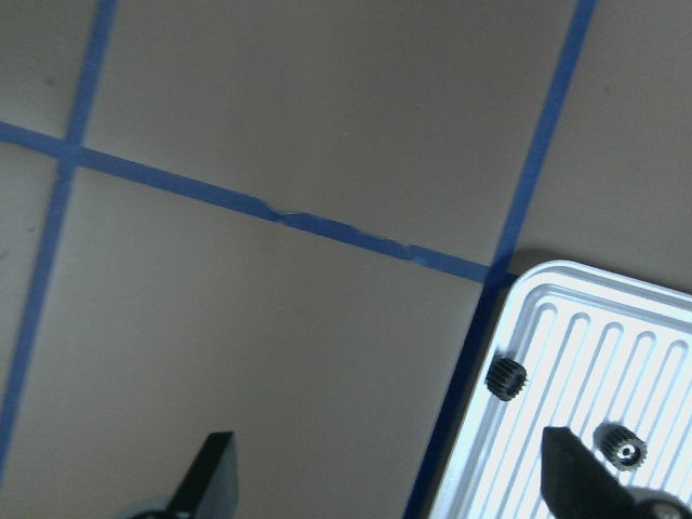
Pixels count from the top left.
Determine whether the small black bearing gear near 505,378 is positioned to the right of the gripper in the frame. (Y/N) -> Y
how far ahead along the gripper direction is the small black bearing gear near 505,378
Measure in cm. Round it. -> about 11cm
